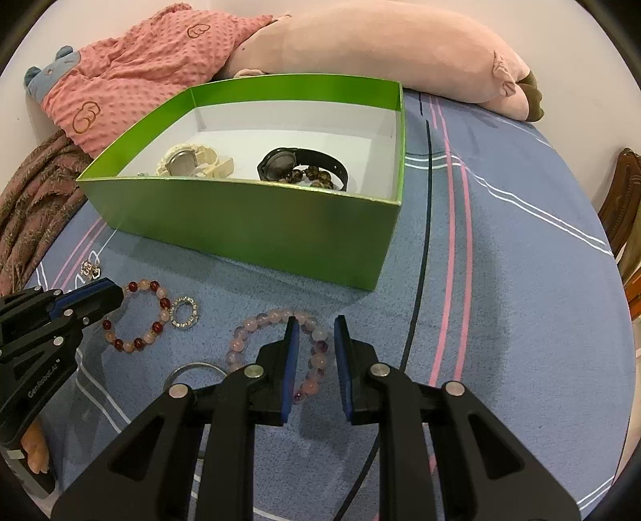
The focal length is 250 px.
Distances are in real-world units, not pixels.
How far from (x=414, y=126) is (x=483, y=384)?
292mm

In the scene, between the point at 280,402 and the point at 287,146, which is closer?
the point at 280,402

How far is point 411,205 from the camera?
19.3cm

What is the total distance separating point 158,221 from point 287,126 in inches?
7.80

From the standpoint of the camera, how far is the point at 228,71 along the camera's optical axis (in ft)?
1.338

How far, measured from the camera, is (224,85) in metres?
0.238

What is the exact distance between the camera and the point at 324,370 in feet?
0.412

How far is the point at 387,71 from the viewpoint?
1.084 feet

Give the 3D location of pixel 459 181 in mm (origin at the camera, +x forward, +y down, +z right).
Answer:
(198, -76, 136)

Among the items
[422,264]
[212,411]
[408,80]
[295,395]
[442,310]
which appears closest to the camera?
[212,411]

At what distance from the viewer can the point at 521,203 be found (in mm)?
195

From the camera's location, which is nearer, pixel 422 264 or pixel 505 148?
pixel 422 264

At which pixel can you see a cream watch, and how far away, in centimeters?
[188, 162], 21.4 centimeters

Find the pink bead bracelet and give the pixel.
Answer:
(257, 325)

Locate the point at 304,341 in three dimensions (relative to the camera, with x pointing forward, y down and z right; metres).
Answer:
(0.136, 0.045, -0.007)

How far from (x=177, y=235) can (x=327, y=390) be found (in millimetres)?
148

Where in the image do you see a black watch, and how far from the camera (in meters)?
(281, 164), 0.192 meters

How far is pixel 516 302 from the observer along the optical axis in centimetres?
13.7

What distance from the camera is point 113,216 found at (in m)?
0.172

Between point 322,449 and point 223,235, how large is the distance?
0.135 meters
